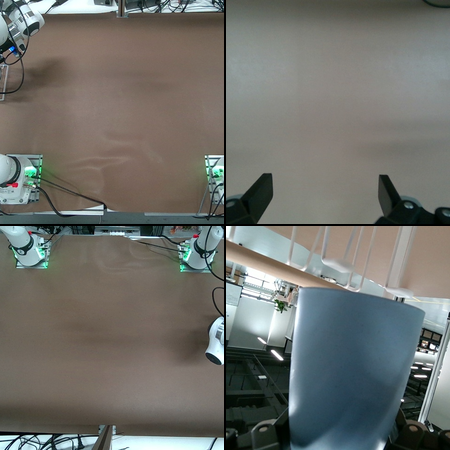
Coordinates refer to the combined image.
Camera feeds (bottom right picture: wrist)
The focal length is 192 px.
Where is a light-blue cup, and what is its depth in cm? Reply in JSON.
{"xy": [351, 370], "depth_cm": 8.9}
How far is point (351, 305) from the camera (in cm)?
8.2
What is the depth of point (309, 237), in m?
0.506
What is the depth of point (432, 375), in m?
1.319
